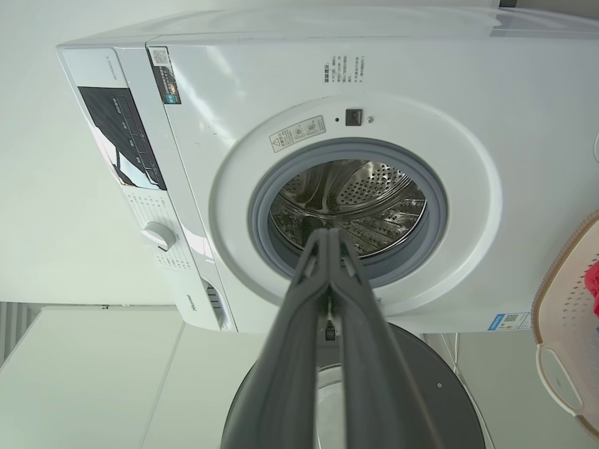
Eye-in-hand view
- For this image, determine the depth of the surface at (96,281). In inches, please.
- 60.6 inches, roughly.
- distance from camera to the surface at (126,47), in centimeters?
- Roughly 36.1 centimeters from the viewpoint.
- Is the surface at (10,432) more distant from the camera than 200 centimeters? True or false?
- false
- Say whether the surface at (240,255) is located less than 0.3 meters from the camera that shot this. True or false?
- false
